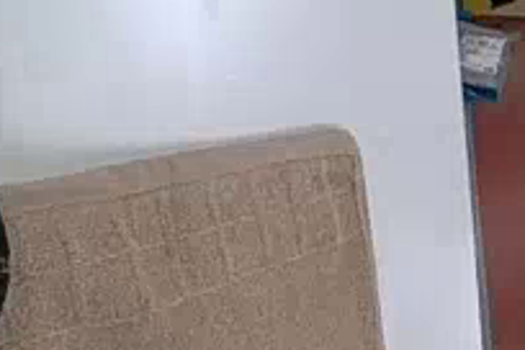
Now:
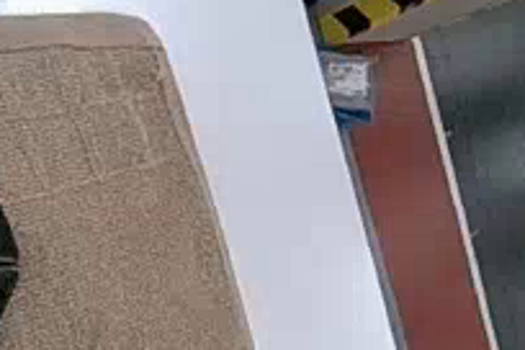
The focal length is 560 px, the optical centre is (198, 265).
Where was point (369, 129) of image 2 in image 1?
[493, 110]
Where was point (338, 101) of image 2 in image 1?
[468, 77]
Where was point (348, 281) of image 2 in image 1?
[445, 236]
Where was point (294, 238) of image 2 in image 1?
[405, 189]
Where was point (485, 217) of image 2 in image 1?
out of view
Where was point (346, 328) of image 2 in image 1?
[435, 274]
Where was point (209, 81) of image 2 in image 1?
[358, 45]
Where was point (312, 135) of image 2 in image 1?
[437, 103]
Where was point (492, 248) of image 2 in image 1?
out of view
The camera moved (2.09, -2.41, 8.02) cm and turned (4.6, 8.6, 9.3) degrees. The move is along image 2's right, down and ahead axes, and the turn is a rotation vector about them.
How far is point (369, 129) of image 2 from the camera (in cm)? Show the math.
Same point in image 1: (493, 110)
Lens distortion: small
With the camera's turn undone = (493, 110) rotated by (-4.6, -8.6, -9.3) degrees = (366, 130)
Disparity in x = 366 − 369 = -3 px, too small to triangulate
Estimated depth ≈ 218.0 cm
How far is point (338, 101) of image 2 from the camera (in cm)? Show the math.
Same point in image 1: (468, 77)
Lens distortion: small
With the camera's turn undone = (468, 77) rotated by (-4.6, -8.6, -9.3) degrees = (339, 103)
Disparity in y = 103 − 101 = 2 px, too small to triangulate
Estimated depth ≈ 187.0 cm
